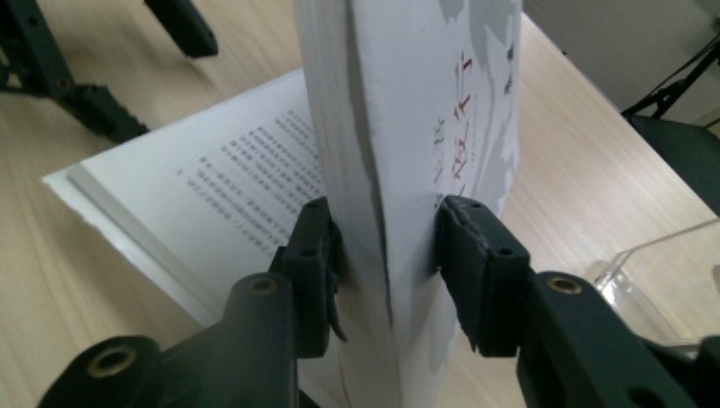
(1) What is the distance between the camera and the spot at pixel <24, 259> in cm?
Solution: 15.6
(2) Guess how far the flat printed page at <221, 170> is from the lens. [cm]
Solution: 19.7
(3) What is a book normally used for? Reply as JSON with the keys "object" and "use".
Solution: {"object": "book", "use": "reading"}
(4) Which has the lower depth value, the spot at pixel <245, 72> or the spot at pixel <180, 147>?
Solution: spot at pixel <180, 147>
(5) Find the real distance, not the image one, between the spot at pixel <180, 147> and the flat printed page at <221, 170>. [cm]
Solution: 2.4
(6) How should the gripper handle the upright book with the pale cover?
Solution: Grip firmly but gently, without creasing it.
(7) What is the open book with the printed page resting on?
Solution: The open book is resting on a light wooden table.
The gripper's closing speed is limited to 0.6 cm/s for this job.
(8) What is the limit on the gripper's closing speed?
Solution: The gripper's closing speed is limited to 0.6 cm/s.
